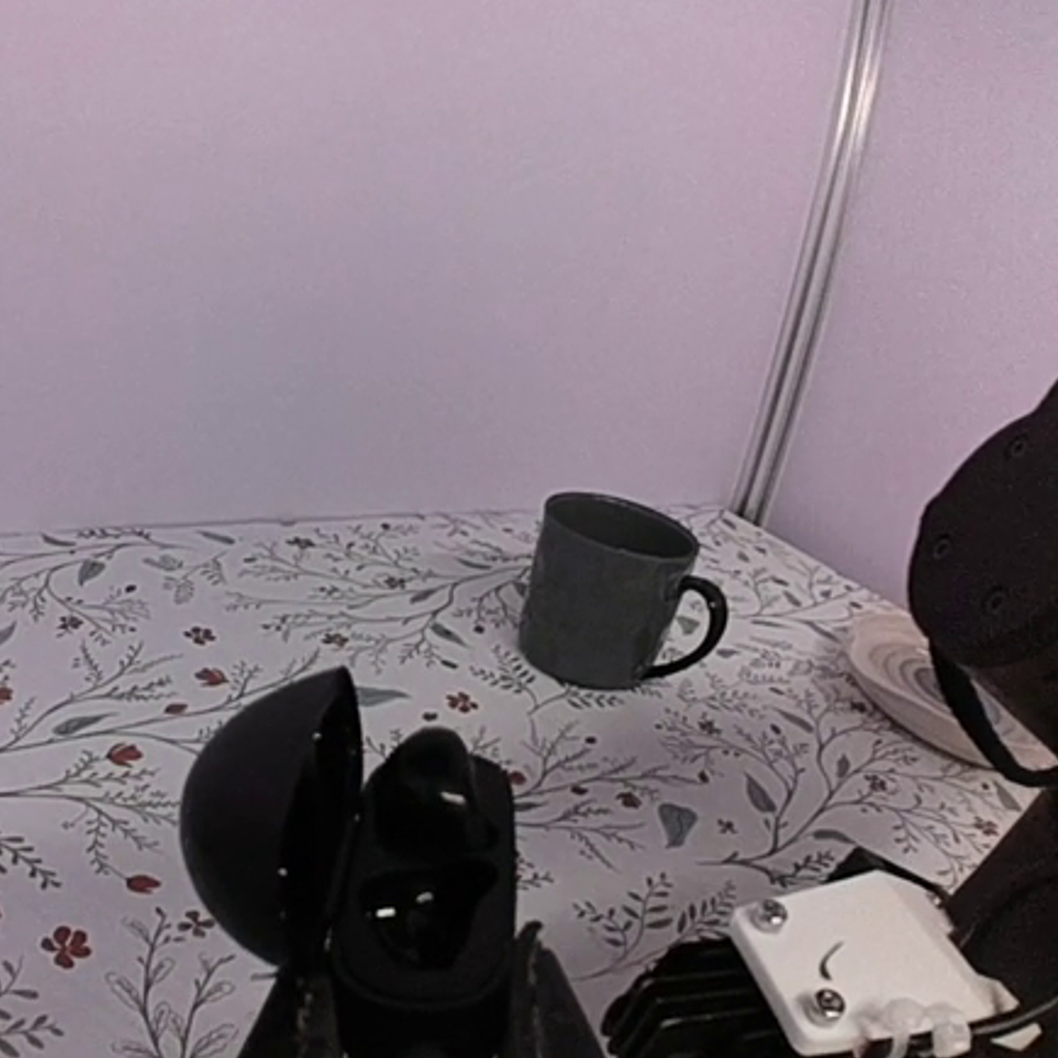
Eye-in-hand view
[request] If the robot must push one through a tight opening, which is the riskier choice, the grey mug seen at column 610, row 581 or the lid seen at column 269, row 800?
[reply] the grey mug
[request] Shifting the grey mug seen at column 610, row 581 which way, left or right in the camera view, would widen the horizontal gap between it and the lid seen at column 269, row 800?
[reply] right
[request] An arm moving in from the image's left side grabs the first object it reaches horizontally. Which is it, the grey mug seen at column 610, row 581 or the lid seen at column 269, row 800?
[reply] the lid
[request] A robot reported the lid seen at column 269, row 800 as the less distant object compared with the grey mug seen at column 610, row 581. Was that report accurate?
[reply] yes
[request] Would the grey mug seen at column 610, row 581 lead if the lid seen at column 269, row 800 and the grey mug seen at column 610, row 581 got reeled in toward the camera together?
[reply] no
